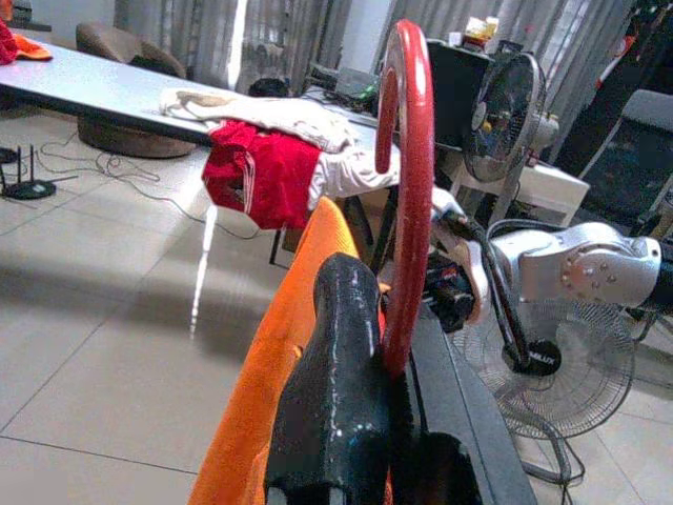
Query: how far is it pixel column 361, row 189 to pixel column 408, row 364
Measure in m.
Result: Around 0.872 m.
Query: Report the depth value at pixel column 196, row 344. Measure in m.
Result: Around 1.242 m.
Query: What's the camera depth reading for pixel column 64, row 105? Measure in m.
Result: Around 0.787 m.
